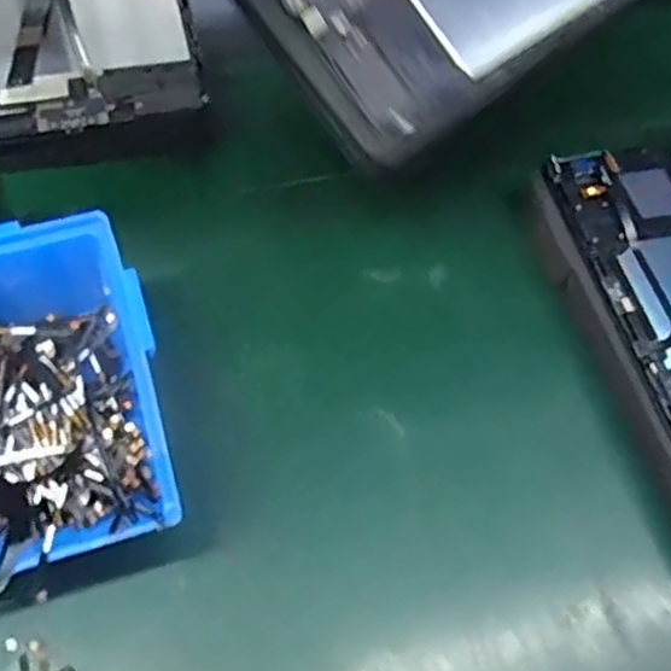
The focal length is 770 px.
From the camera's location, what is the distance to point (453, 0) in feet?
1.08

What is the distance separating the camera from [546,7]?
325mm

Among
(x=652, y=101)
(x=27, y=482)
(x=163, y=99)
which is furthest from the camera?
(x=652, y=101)

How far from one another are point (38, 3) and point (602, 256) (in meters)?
0.36

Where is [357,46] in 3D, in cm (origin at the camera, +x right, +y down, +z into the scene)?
(0.9, -12.0, 31.9)

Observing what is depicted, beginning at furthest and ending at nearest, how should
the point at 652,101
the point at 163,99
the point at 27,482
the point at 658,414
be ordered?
the point at 652,101, the point at 163,99, the point at 658,414, the point at 27,482

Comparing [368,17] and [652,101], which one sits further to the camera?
[652,101]

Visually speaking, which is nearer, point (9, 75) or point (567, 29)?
point (567, 29)

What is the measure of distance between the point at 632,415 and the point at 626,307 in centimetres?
5.2

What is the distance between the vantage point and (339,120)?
1.059 ft

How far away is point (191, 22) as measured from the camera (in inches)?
18.31

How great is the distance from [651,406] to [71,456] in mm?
251

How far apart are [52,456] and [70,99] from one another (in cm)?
21.1

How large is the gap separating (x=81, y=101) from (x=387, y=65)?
19.0 centimetres

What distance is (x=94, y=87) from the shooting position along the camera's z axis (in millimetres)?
425

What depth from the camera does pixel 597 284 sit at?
379 millimetres

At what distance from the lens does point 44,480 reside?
1.006 ft

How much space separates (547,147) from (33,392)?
29.6 cm

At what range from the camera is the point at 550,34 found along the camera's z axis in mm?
323

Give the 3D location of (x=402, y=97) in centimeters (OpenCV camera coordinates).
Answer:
(2.7, -9.8, 31.4)

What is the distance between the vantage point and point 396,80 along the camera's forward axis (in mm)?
316

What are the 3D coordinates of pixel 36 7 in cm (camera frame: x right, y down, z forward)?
(-17.9, -19.7, 45.6)

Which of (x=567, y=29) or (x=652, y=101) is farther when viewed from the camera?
(x=652, y=101)
